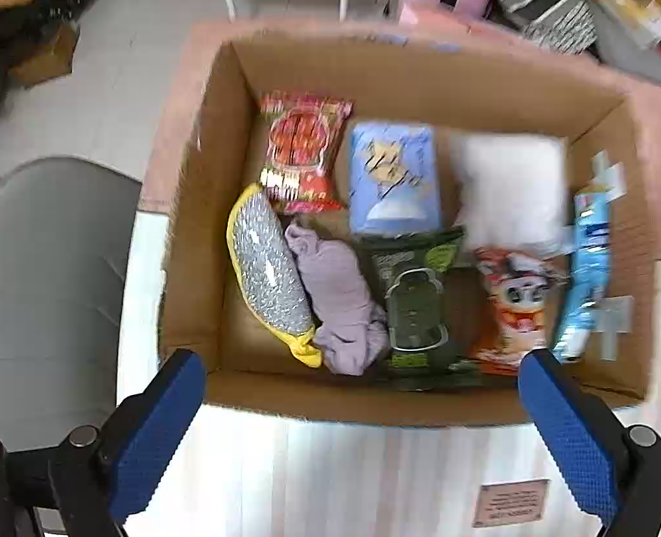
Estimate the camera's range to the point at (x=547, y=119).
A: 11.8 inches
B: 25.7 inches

A

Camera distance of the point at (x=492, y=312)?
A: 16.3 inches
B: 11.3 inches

B

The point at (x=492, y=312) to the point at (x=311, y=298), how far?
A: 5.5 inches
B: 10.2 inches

A

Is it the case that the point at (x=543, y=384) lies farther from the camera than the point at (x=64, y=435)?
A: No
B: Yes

A

